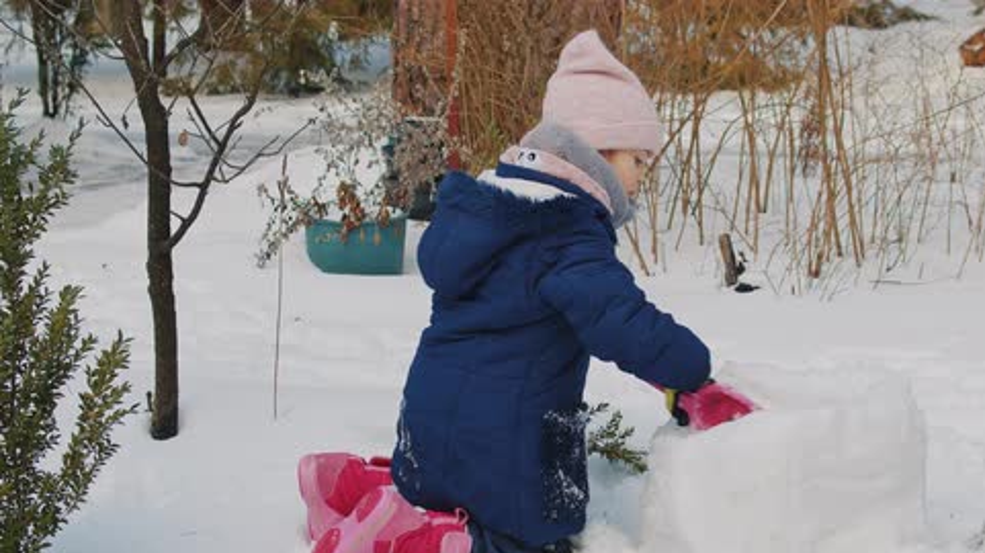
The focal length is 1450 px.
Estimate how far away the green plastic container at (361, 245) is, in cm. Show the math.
Opposite edges: (305, 245), (405, 245)
Real size ≈ 38.2 cm
Size in the image = 405 - 305 = 100 px
Depth = focal length · real size / size in the image = 1450 · 38.2 / 100 = 553.9 cm
